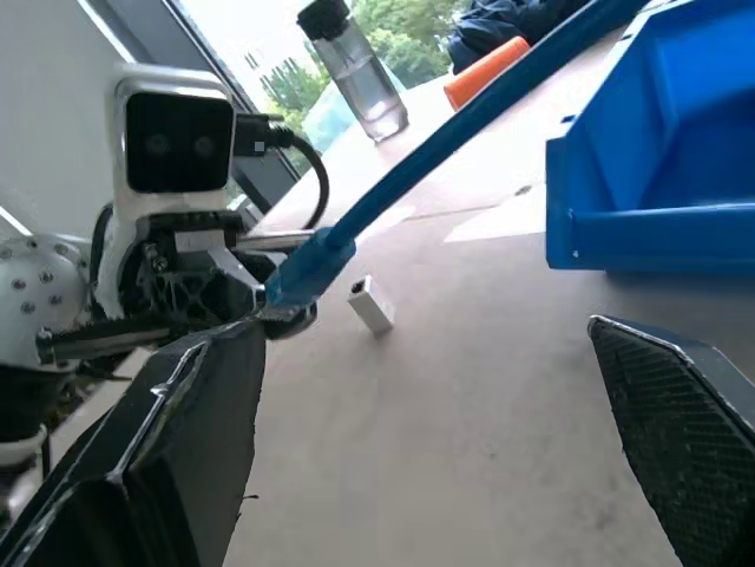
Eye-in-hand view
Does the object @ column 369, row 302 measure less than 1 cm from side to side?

Nope

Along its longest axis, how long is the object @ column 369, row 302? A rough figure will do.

4 cm

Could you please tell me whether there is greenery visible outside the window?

Yes, there is.

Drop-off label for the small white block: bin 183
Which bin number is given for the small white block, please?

The small white block should go in bin 183.

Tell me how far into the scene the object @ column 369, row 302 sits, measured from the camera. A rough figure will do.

32 cm

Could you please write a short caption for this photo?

Robot grippers working at a tabletop

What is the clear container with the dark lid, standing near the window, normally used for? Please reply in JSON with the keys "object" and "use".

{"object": "bottle", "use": "holding drinks such as water"}

